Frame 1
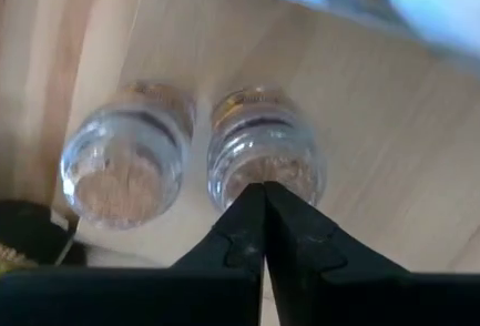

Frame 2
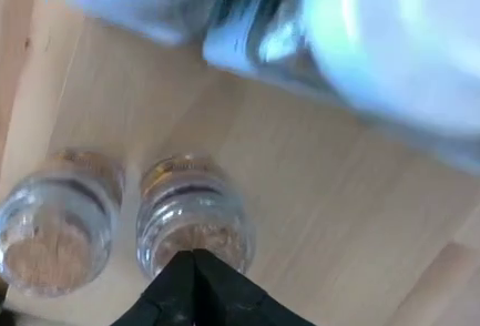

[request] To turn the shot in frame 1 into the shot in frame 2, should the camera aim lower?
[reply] no
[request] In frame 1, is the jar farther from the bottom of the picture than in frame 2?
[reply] yes
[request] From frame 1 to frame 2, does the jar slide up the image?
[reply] no
